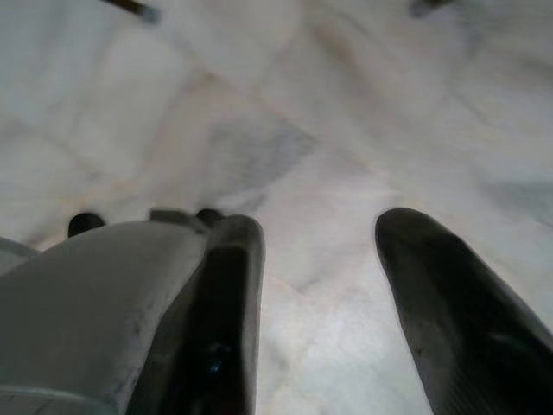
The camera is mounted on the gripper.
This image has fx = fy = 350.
Find the depth of the spot at x=288, y=392. Measure in centimeters. A rough figure will do.
about 63 cm
How far is the spot at x=198, y=191 from me, looking through this camera? Measure in centimeters. A rough figure will do.
about 62 cm
how far apart the spot at x=198, y=191 and the spot at x=88, y=156
Measure in centimeters. A rough figure will do.
about 21 cm
Along the viewing direction, how far away is the spot at x=310, y=370? Measure in centimeters. A rough figure will do.
about 62 cm
How far is the spot at x=282, y=223 from where the picture was taken? Measure in centimeters. A rough figure will do.
about 62 cm
How far does the camera sit from the spot at x=88, y=156? Measure in centimeters. A rough figure will do.
about 62 cm
What distance separates the spot at x=268, y=114 from the camera? Measure in centimeters. A rough figure will do.
about 61 cm
